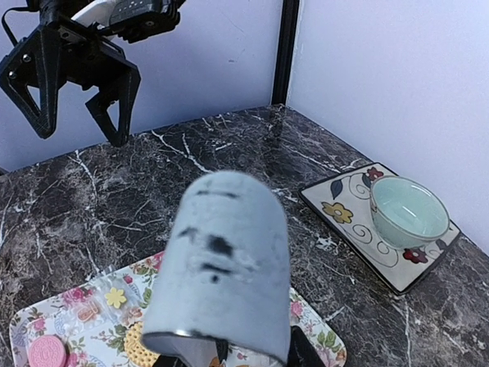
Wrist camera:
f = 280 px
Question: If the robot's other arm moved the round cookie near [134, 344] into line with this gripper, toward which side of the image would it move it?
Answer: right

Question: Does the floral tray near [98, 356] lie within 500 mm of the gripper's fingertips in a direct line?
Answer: Yes.

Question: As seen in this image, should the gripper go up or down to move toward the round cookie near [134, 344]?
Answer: down

